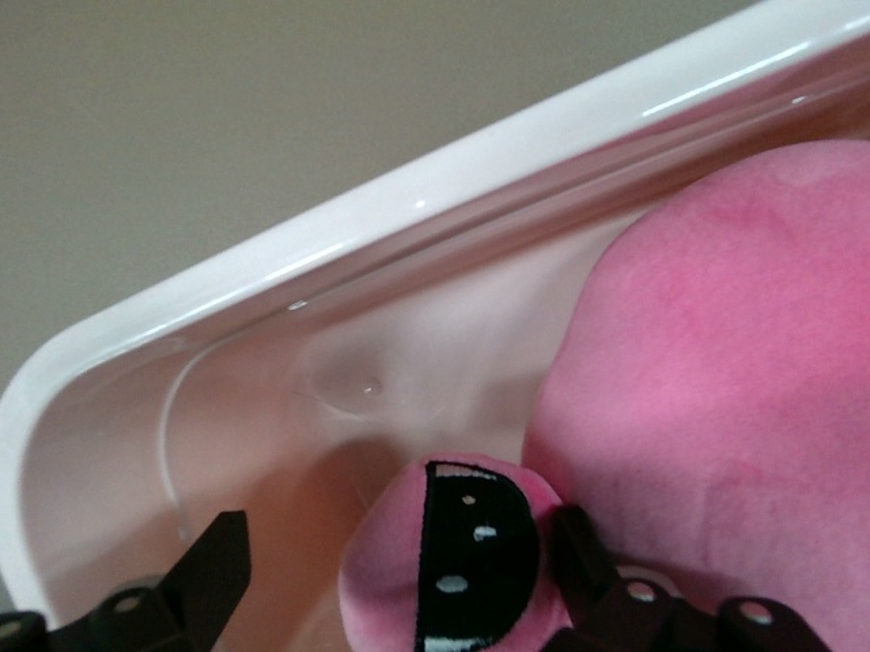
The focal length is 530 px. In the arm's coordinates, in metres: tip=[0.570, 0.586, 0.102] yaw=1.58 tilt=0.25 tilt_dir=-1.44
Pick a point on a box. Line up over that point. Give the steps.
Box: pixel (382, 332)
Going straight down, the gripper lands at: (403, 519)
Offset right in the image ≈ -0.037 m
Offset up in the image ≈ 0.045 m
Image right, in the arm's axes = (cos(yaw), sin(yaw)) = (cos(1.58), sin(1.58)) = (-0.009, 1.000)
Image up, in the arm's axes = (-sin(yaw), cos(yaw)) = (-1.000, -0.009)
Move = offset right × image right + offset up × image up = -0.037 × (-0.009, 1.000) + 0.045 × (-1.000, -0.009) = (-0.045, -0.037) m
Target = tip + move = (0.570, 0.586) + (-0.045, -0.037) = (0.525, 0.549) m
Length of the move = √((-0.045)² + (-0.037)²) = 0.058 m
Already lined up (within 0.02 m)? 0.058 ≥ 0.02, so no
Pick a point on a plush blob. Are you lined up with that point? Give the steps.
Plush blob: pixel (702, 420)
Going straight down, the gripper lands at: (403, 519)
Offset right in the image ≈ 0.084 m
Offset up in the image ≈ 0.037 m
Image right, in the arm's axes = (cos(yaw), sin(yaw)) = (cos(1.58), sin(1.58)) = (-0.009, 1.000)
Image up, in the arm's axes = (-sin(yaw), cos(yaw)) = (-1.000, -0.009)
Move = offset right × image right + offset up × image up = 0.084 × (-0.009, 1.000) + 0.037 × (-1.000, -0.009) = (-0.038, 0.084) m
Target = tip + move = (0.570, 0.586) + (-0.038, 0.084) = (0.532, 0.670) m
Length of the move = √((-0.038)² + 0.084²) = 0.092 m
Lined up (within 0.02 m)? 0.092 ≥ 0.02, so no
